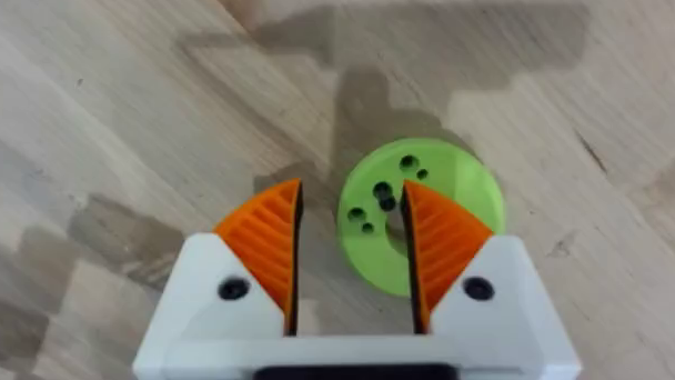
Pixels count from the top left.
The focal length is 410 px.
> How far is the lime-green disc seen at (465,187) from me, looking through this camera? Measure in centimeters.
~20.2 centimeters.
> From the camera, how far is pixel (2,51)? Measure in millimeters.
~211 millimeters.
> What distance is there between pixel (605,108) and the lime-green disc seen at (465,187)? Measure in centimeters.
~9.0 centimeters.
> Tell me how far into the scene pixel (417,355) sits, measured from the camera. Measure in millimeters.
~108 millimeters.
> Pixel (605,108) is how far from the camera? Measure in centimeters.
~21.3 centimeters.
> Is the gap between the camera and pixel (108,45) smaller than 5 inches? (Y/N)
N.
